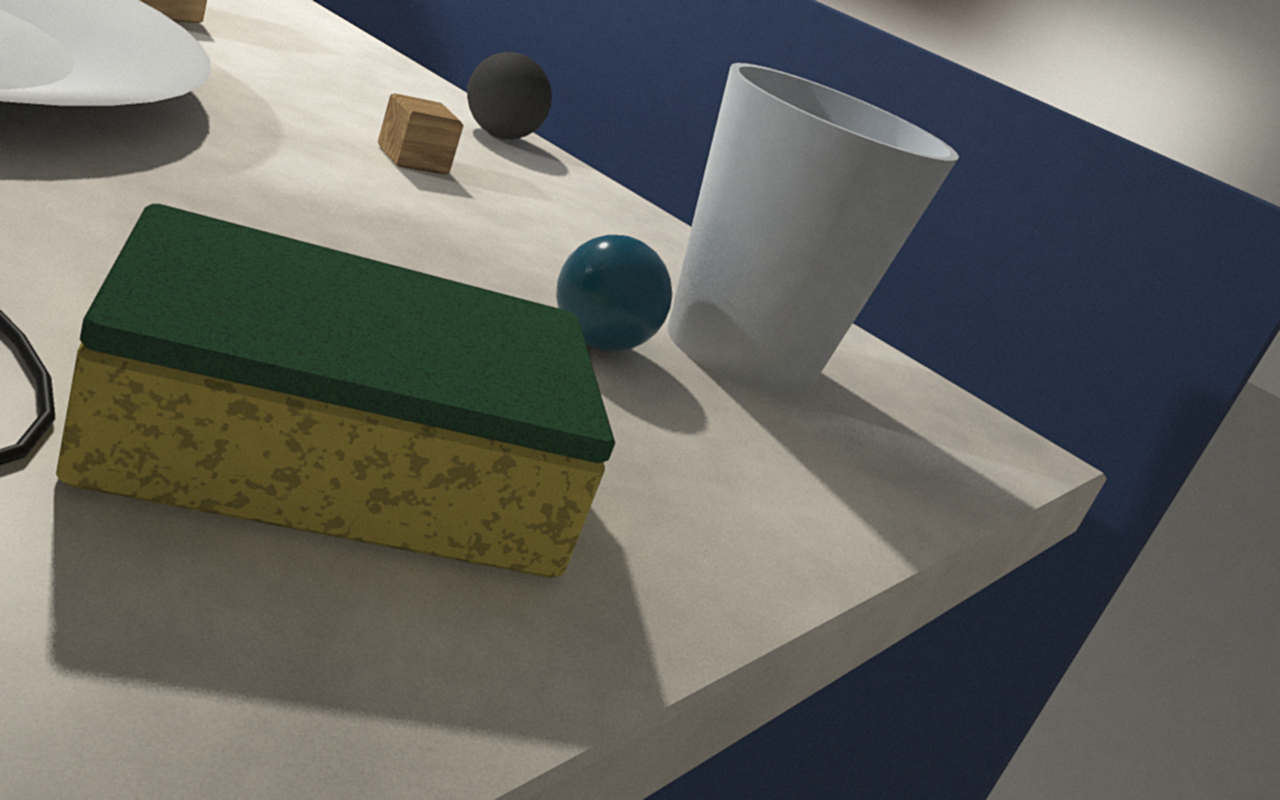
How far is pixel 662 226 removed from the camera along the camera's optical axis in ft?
1.911

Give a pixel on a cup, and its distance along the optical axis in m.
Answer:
(795, 225), 0.405 m

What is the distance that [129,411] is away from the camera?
24.7cm

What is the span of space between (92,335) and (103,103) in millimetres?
205

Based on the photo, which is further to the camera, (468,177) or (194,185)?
(468,177)

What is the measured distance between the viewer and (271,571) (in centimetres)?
25.3

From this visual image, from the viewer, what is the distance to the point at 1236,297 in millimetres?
554

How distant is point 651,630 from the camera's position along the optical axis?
28.2 centimetres

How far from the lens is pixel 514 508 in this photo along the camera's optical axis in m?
0.273

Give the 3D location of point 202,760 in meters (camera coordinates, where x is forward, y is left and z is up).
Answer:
(0.203, 0.073, -0.060)

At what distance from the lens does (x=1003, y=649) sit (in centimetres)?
64.4

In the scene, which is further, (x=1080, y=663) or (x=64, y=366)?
(x=1080, y=663)

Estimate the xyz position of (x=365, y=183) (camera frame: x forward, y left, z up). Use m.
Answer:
(0.488, 0.110, 0.087)

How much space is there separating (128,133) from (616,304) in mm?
198

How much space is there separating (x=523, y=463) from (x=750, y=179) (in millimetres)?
177

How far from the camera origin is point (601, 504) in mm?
326

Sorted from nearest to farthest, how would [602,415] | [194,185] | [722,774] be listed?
1. [602,415]
2. [194,185]
3. [722,774]
